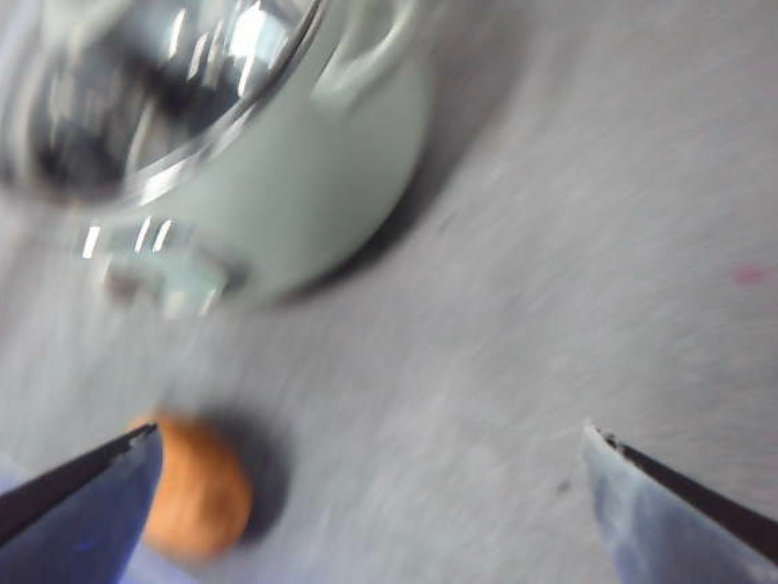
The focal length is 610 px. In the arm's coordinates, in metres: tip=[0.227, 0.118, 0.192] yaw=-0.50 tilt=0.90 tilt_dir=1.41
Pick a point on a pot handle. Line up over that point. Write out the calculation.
Pot handle: at (345, 80)
Spot straight below the gripper: (532, 541)
Gap right in the image ~ -0.043 m
Gap up in the image ~ 0.185 m
Image right, in the arm's axes = (cos(yaw), sin(yaw)) = (cos(-0.50), sin(-0.50)) = (0.878, -0.479)
Image up, in the arm's axes = (-sin(yaw), cos(yaw)) = (0.479, 0.878)
Move = gap right * image right + gap up * image up = -0.043 * (0.878, -0.479) + 0.185 * (0.479, 0.878) = (0.051, 0.183) m
Target = tip + move = (0.227, 0.118) + (0.051, 0.183) = (0.278, 0.301) m
Distance to move = sqrt(0.051**2 + 0.183**2) = 0.190 m
Lined up to begin with (within 0.02 m)? 0.190 >= 0.02, so no
